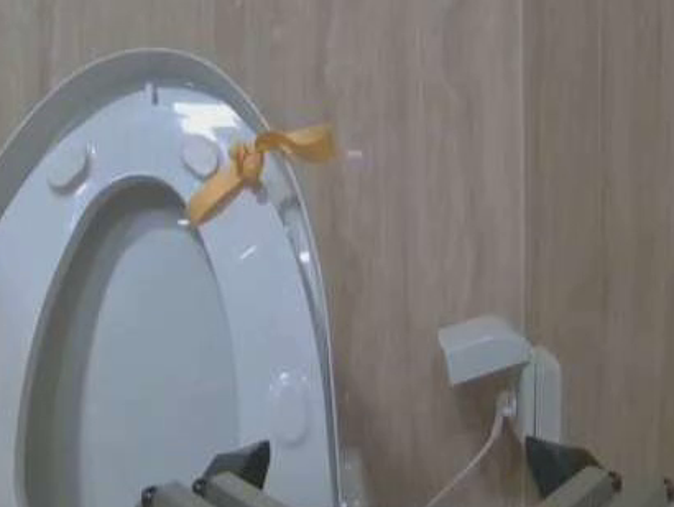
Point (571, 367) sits 22 inches from the camera.
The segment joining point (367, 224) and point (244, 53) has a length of 10 inches.
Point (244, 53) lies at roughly 30 inches from the camera.
